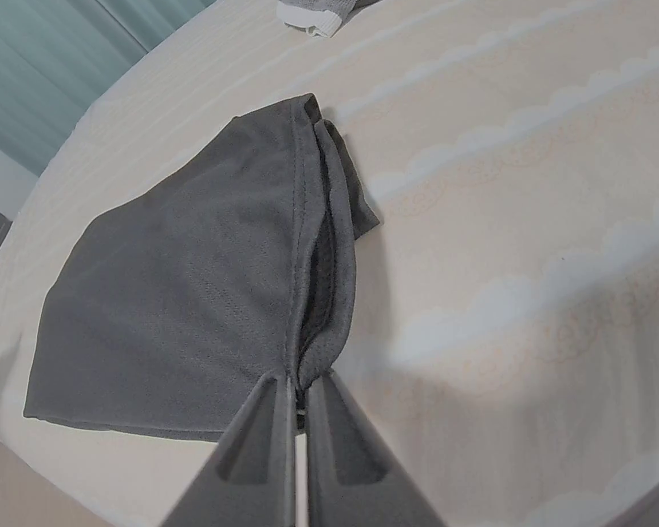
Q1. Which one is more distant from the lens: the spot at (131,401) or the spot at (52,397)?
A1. spot at (52,397)

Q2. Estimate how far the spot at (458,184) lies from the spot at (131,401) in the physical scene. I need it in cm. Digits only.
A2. 20.5

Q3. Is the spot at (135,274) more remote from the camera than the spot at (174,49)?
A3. No.

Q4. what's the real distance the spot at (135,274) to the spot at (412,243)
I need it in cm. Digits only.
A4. 17.3

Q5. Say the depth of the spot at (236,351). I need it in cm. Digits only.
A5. 12.7

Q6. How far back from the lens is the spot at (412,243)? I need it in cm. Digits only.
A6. 12.9

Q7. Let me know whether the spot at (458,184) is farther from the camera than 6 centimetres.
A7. Yes.

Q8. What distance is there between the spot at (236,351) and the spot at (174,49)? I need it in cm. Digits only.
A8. 91.1

